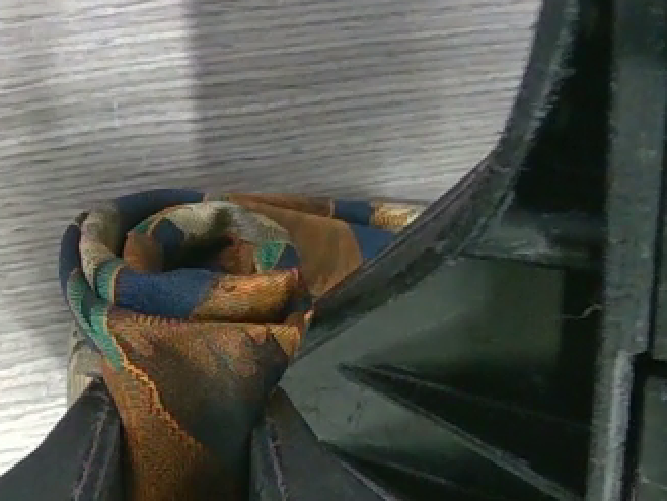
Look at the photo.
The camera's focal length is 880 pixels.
From where the picture was taken, pixel [294, 463] is about 0.104 m away.
Of pixel [564, 76] and pixel [546, 368], the one farther from the camera is pixel [546, 368].
Ranking pixel [345, 155] and pixel [538, 497] by depth, the farther comes out as pixel [345, 155].
From the viewpoint of this photo, pixel [524, 339] is 0.136 m away.
Measured point to point, pixel [538, 497] and pixel [564, 76] are 0.074 m apart.
Pixel [140, 284] lies at roughly 0.113 m from the camera.
